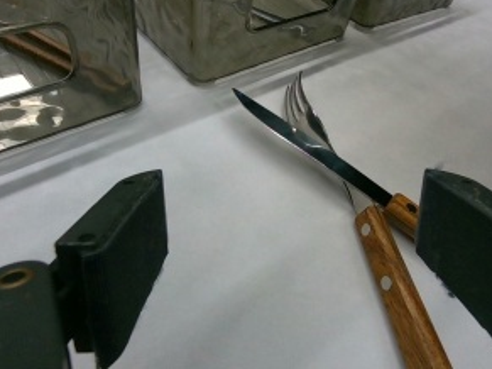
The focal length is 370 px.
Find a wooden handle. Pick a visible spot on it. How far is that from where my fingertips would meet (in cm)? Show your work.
Where the fingertips would meet: at (294, 190), depth: about 11.4 cm
Wooden handle: at (420, 342), depth: about 13.7 cm
Forward = object depth - fingertip depth = 13.7 - 11.4 = 2.3 cm
Right of the fingertips: about 4.9 cm
Down from the fingertips: about 5.9 cm
Total distance = sqrt(forward^2 + right^2 + down^2) = sqrt(2.3^2 + 4.9^2 + 5.9^2) = 8.0 cm
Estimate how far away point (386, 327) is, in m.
0.152
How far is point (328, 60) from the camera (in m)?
0.284
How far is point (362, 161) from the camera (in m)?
0.215
